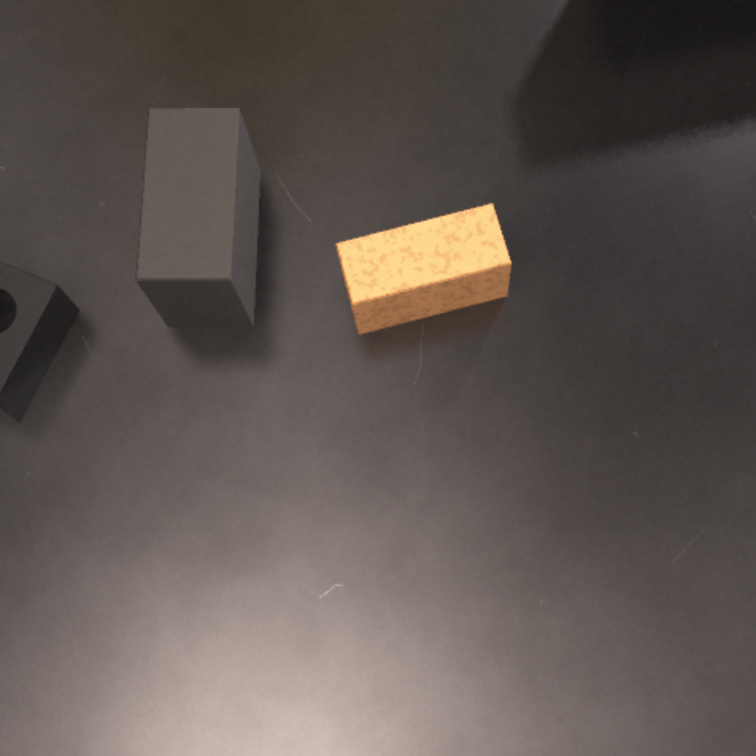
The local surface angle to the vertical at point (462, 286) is 0 deg.
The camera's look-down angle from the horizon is 73 deg.
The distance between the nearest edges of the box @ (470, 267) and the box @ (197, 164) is 42 mm.
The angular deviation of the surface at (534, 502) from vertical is 90 deg.
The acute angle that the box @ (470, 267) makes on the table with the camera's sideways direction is 14 deg.
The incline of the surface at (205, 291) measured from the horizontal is 90 deg.
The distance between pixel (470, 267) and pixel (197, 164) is 128 mm.
